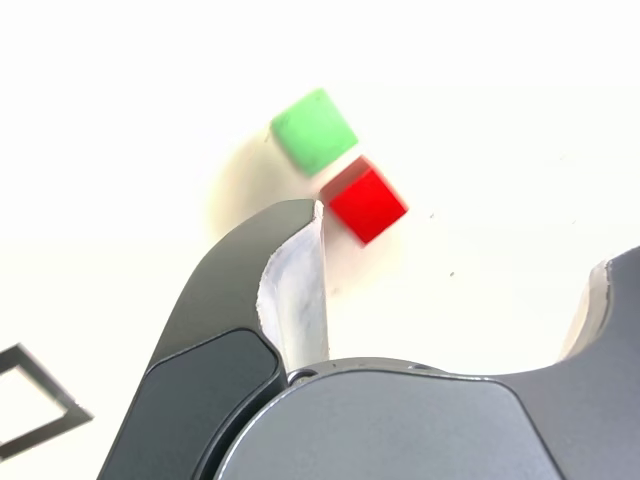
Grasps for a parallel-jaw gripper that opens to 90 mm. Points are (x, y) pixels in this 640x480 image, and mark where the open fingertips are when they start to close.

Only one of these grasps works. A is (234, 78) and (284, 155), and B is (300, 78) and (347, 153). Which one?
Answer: B

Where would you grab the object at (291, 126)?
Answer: [[273, 155], [347, 98]]

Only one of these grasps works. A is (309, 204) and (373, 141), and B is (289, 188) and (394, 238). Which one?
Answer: B

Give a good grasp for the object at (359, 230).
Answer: [[326, 223], [394, 166]]

